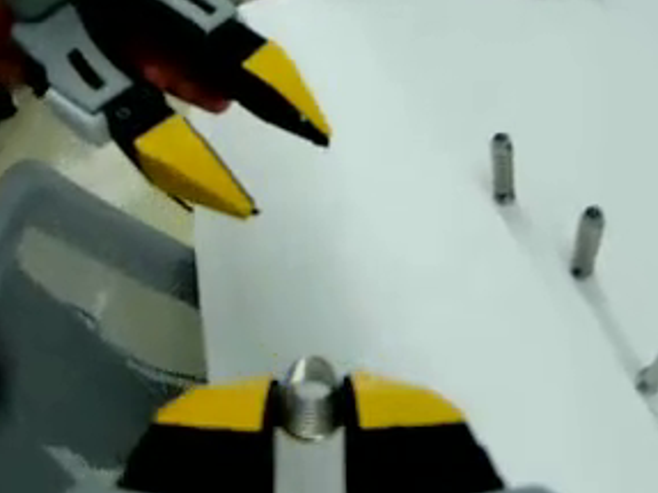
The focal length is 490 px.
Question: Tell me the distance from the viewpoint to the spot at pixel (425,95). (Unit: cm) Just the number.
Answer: 42.3

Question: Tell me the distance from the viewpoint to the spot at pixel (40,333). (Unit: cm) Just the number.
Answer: 27.4

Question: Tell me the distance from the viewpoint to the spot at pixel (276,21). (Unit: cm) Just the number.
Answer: 61.4

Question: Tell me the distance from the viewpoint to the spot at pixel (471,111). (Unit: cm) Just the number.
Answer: 39.2

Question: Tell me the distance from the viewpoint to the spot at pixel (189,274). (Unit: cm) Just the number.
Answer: 38.9

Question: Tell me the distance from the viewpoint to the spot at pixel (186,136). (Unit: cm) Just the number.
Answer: 16.5

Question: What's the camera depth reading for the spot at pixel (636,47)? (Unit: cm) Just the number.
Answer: 37.2

